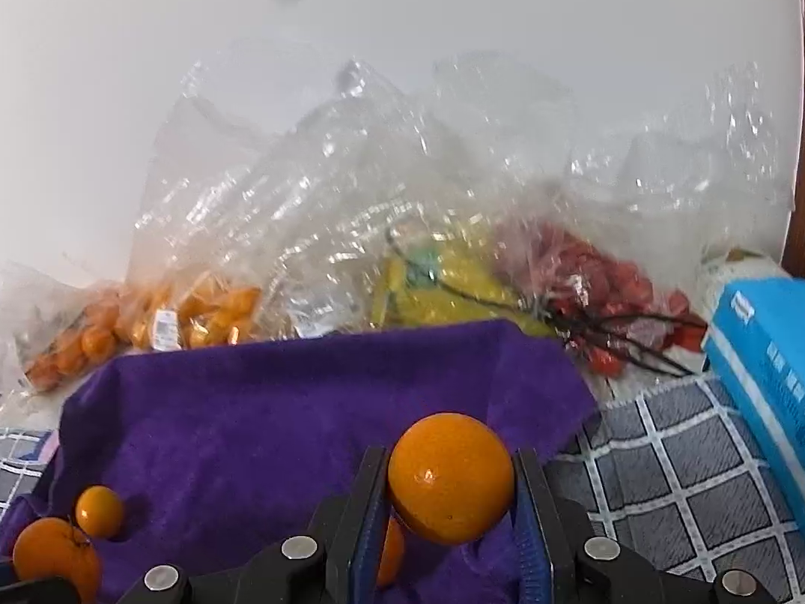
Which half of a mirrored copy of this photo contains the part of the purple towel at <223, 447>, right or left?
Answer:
right
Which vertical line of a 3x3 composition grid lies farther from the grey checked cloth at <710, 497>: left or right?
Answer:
left
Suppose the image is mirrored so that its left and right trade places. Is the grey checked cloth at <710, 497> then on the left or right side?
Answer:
left
